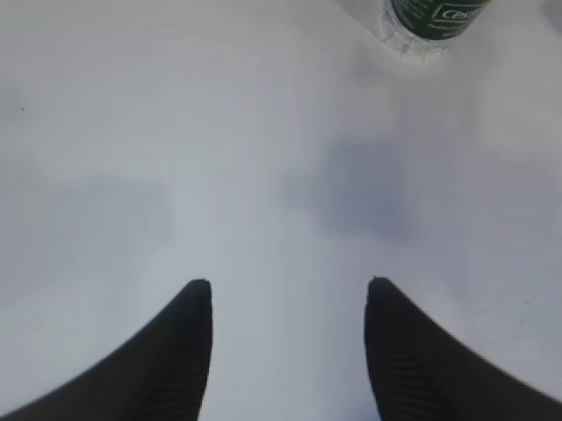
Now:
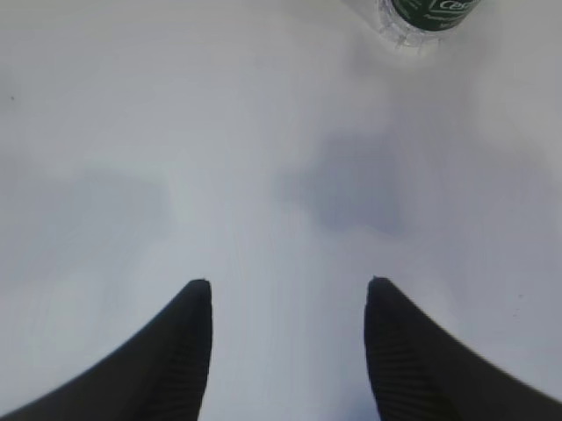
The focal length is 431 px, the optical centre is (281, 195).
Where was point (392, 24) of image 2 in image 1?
[395, 34]
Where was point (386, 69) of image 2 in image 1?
[390, 78]
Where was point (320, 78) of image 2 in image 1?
[325, 87]
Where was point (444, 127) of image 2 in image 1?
[448, 135]
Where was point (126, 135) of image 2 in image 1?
[134, 144]
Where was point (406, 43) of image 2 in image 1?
[409, 52]
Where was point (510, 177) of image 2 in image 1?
[515, 184]
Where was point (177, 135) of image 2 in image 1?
[184, 144]
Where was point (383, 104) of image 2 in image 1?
[387, 112]
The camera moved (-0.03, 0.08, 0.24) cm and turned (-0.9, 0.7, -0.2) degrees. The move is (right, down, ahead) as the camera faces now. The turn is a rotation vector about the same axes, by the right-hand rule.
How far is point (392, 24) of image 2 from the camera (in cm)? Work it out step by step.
In image 1: (395, 34)
Lens distortion: small
Without the rotation = (395, 34) rotated by (0.9, -0.7, 0.2) degrees = (391, 27)
Shift in y = 27 - 24 = 3 px, too small to triangulate
Depth ≈ 29.9 cm
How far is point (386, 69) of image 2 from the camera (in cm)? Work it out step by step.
In image 1: (390, 78)
Lens distortion: small
Without the rotation = (390, 78) rotated by (0.9, -0.7, 0.2) degrees = (385, 71)
Shift in y = 71 - 69 = 2 px, too small to triangulate
Depth ≈ 30.8 cm
